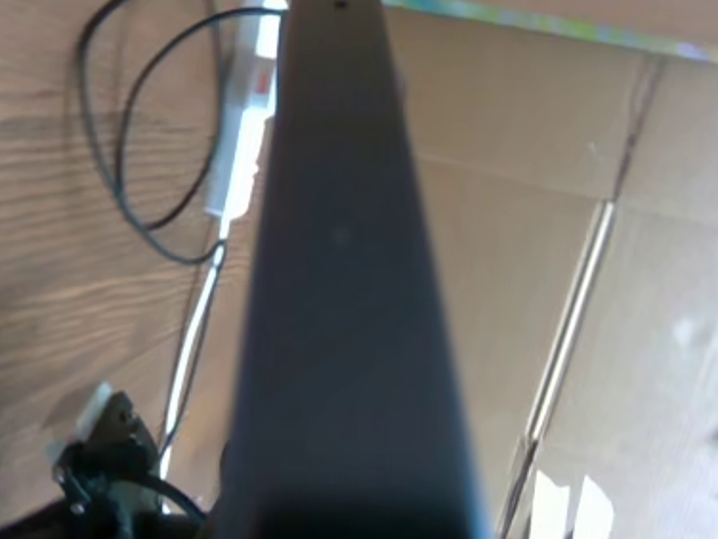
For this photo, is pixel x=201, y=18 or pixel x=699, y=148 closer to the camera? pixel x=201, y=18
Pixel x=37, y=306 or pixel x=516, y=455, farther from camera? pixel x=516, y=455
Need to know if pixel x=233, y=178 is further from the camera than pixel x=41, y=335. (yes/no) Yes
